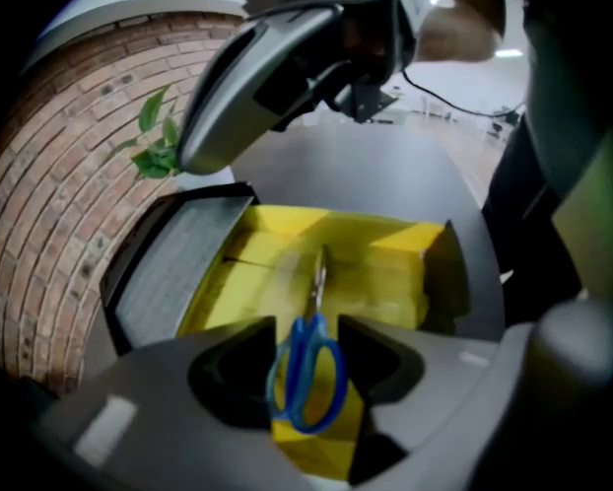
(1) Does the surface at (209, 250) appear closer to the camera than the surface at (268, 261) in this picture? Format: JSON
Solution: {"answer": true}
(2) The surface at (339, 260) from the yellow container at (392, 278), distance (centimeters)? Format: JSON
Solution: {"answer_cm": 5.8}
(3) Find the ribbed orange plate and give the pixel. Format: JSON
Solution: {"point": null}
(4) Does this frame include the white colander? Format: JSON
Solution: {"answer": false}
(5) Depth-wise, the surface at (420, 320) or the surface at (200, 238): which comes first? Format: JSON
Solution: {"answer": "surface at (420, 320)"}
